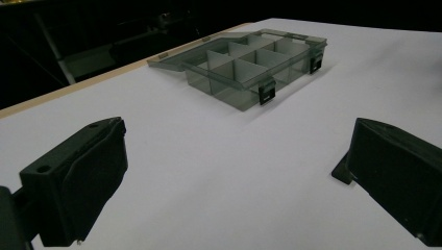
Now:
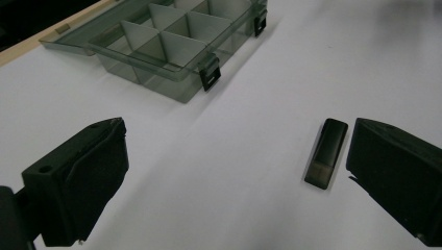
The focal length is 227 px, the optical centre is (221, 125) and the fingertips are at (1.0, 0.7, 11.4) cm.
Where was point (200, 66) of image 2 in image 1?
[260, 83]
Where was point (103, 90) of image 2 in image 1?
[181, 97]
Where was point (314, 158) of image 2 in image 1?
[343, 160]
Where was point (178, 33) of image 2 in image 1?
[247, 61]
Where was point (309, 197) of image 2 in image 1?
[334, 190]
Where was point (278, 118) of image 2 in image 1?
[318, 131]
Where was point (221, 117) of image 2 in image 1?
[269, 124]
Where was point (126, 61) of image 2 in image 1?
[206, 75]
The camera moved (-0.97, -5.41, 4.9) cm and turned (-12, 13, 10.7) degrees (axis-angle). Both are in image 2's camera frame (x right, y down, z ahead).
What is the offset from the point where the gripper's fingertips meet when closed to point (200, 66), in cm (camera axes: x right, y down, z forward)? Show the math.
Match in image 1: (260, 83)
Lens distortion: small
With the camera's turn undone = (260, 83) rotated by (12, -13, -10.7) degrees = (195, 30)
Parallax in y = 30 - 66 = -36 px
Pixels from centre = 30 - 125 = -95 px
Depth = (focal length * move down - pixels from centre * move ahead) / parallax = (227 * (-5.41) - (-95) * 4.9) / (-36) = (-1228.07 - (-465.5)) / (-36) = -762.57 / (-36) = 21.2 cm
Right of the camera = (x - centre x) * depth / focal length = (200 - 221) * 21.2 / 227 = -2.0 cm
Down from the camera = (y - centre y) * depth / focal length = (66 - 125) * 21.2 / 227 = -5.5 cm
Offset = (right, down, depth) - fingertips = (-2.0, -5.5, 21.2) - (1.0, 0.7, 11.4) = (-3.0, -6.2, 9.8) cm
Is that point where the fingertips would close? no
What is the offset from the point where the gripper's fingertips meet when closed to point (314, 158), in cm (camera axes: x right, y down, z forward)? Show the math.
Match in image 1: (343, 160)
Lens distortion: small
With the camera's turn undone = (343, 160) rotated by (12, -13, -10.7) degrees = (283, 95)
Parallax in y = 95 - 158 = -63 px
Pixels from centre = 95 - 125 = -30 px
Depth = (focal length * move down - pixels from centre * move ahead) / parallax = (227 * (-5.41) - (-30) * 4.9) / (-63) = (-1228.07 - (-147)) / (-63) = -1081.07 / (-63) = 17.2 cm
Right of the camera = (x - centre x) * depth / focal length = (314 - 221) * 17.2 / 227 = 7.0 cm
Down from the camera = (y - centre y) * depth / focal length = (158 - 125) * 17.2 / 227 = 2.5 cm
Offset = (right, down, depth) - fingertips = (7.0, 2.5, 17.2) - (1.0, 0.7, 11.4) = (6.0, 1.8, 5.8) cm
Is that point where the fingertips would close? no
